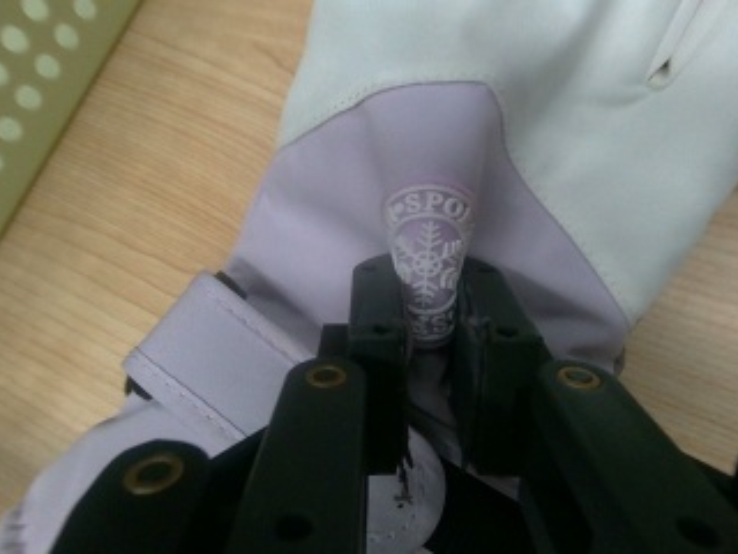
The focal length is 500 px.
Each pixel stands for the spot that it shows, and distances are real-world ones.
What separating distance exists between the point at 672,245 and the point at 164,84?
0.204 metres

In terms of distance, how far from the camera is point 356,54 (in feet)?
0.284

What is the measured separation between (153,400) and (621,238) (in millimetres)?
100

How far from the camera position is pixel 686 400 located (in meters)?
0.142

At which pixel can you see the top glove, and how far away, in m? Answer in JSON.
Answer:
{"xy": [529, 139], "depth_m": 0.089}

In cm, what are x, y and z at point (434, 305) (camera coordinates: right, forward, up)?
(1.2, 8.9, -0.5)

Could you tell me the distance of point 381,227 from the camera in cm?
9.4

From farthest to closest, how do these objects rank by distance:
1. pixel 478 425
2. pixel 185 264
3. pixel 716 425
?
pixel 185 264 > pixel 716 425 > pixel 478 425

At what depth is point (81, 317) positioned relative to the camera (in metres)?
0.194

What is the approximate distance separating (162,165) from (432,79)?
15.8 cm

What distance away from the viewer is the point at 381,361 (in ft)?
0.243

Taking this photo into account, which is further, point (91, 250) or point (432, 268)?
point (91, 250)

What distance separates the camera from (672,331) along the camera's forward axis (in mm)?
147

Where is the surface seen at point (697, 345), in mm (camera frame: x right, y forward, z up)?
(96, 145, -20)

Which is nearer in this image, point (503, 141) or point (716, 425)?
point (503, 141)

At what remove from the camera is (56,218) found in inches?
8.24

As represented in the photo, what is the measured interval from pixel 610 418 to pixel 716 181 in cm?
6.6

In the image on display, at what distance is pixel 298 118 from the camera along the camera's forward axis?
0.313 feet
